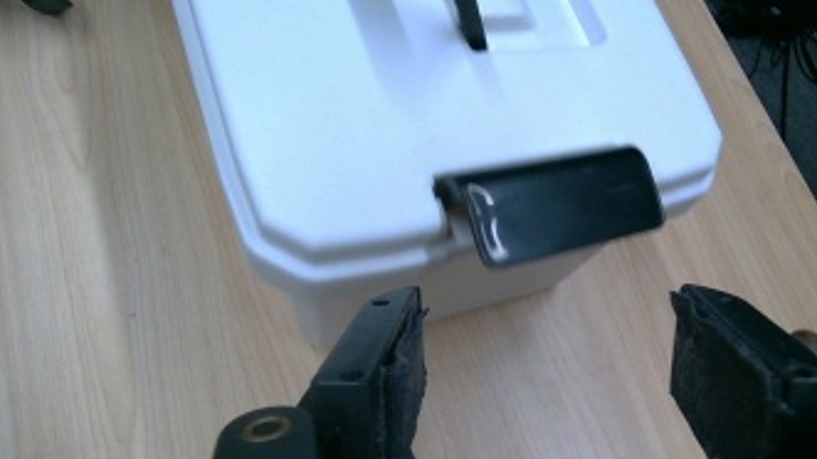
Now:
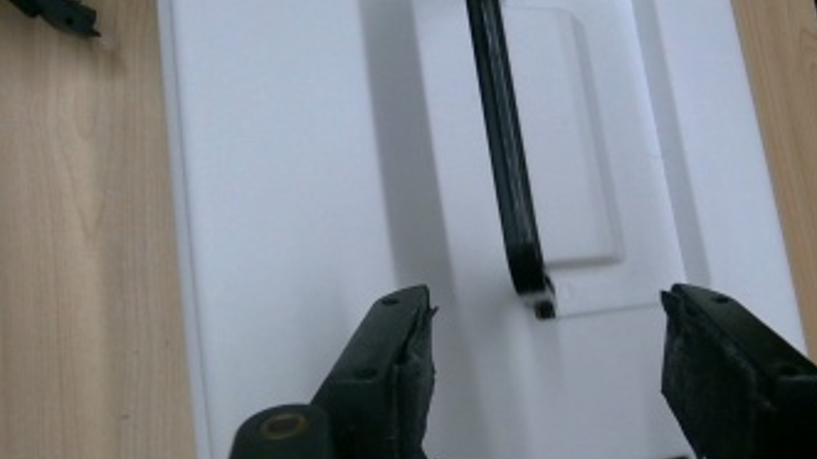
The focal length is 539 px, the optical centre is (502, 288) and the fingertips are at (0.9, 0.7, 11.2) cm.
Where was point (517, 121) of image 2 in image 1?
out of view
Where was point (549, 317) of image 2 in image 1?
[482, 49]
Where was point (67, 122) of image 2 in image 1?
[50, 82]
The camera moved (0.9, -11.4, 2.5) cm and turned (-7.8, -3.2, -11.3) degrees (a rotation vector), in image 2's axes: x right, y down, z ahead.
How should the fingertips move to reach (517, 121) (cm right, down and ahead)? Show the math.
In image 1: out of view, so can't triangulate
Depth: about 15.1 cm
Right of the camera = (x - centre x) * depth / focal length = (517 - 502) * 15.1 / 539 = 0.4 cm
Down from the camera = (y - centre y) * depth / focal length = (121 - 288) * 15.1 / 539 = -4.7 cm
Offset = (right, down, depth) - fingertips = (0.4, -4.7, 15.1) - (0.9, 0.7, 11.2) = (-0.5, -5.4, 3.9) cm
Is that point where the fingertips would close? no
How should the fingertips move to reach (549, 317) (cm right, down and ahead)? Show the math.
In image 1: (482, 49)
Lens distortion: small
Corrected for the turn = (482, 49) rotated by (7.8, 3.2, 11.3) degrees = (570, -41)
Parallax in y = -41 - 317 = -358 px
Pixels from centre = -41 - 288 = -329 px
Depth = (focal length * move down - pixels from centre * move ahead) / parallax = (539 * (-11.4) - (-329) * 2.5) / (-358) = (-6144.6 - (-822.5)) / (-358) = -5322.1 / (-358) = 14.9 cm
Right of the camera = (x - centre x) * depth / focal length = (549 - 502) * 14.9 / 539 = 1.3 cm
Down from the camera = (y - centre y) * depth / focal length = (317 - 288) * 14.9 / 539 = 0.8 cm
Offset = (right, down, depth) - fingertips = (1.3, 0.8, 14.9) - (0.9, 0.7, 11.2) = (0.4, 0.1, 3.7) cm
Is that point where the fingertips would close? no
